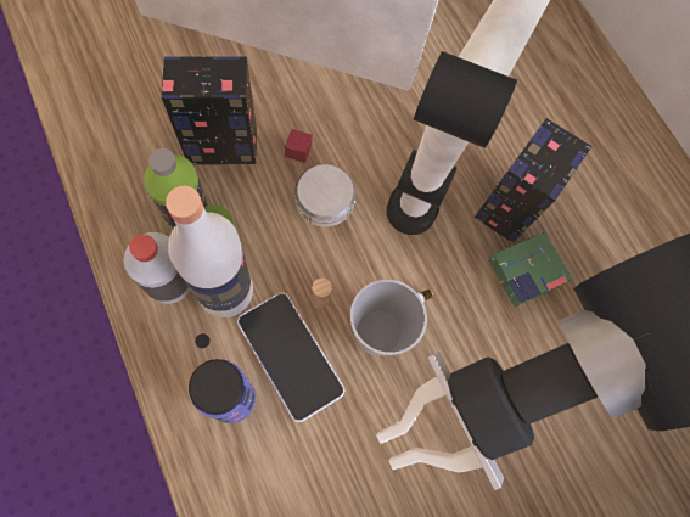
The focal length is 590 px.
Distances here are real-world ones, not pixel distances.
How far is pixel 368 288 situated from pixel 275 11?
1.376ft

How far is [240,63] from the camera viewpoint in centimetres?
71.2

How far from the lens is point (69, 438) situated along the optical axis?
1413 millimetres

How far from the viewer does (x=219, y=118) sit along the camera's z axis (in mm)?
739

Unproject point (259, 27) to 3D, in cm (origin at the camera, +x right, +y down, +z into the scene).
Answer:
(-12.6, -34.1, 87.6)

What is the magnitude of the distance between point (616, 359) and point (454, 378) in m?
0.12

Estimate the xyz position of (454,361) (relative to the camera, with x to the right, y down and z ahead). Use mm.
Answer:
(144, 137, 792)

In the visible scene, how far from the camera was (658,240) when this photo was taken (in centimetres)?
86.7

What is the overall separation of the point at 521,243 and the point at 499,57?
0.41 meters

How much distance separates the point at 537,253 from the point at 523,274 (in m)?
0.04

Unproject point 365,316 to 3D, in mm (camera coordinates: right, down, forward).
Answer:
(27, 79, 798)

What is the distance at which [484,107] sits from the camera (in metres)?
0.42

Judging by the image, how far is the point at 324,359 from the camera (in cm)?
77.2

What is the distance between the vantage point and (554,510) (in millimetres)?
743

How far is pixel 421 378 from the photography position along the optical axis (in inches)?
30.76

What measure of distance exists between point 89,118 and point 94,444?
892 mm

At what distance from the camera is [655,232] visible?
0.87 m
